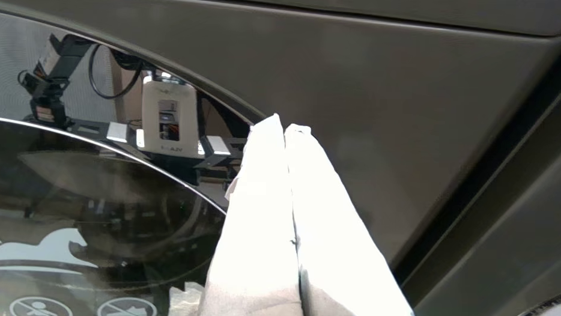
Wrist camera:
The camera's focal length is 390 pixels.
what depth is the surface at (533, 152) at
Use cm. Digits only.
29.0
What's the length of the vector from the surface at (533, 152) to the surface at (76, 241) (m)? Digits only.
0.362
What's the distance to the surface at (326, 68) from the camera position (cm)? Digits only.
19.7
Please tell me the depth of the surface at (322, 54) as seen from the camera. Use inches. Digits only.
7.5
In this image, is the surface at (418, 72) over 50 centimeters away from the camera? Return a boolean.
false
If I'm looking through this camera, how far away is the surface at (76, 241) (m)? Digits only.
0.318
